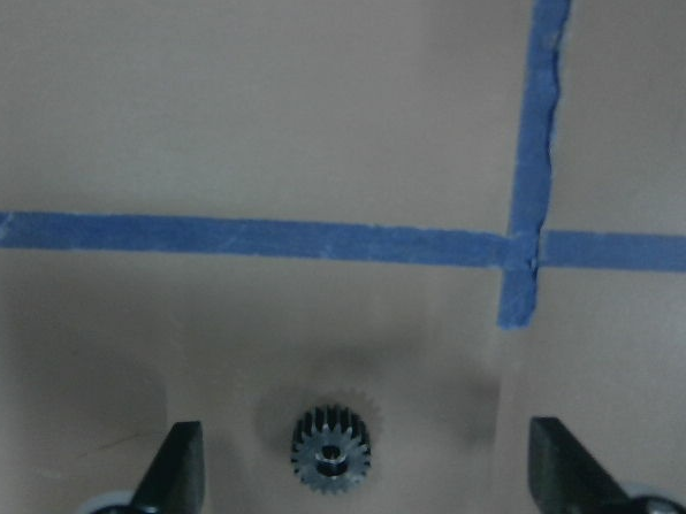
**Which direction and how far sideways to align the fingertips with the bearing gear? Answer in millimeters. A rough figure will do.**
Left 9 mm

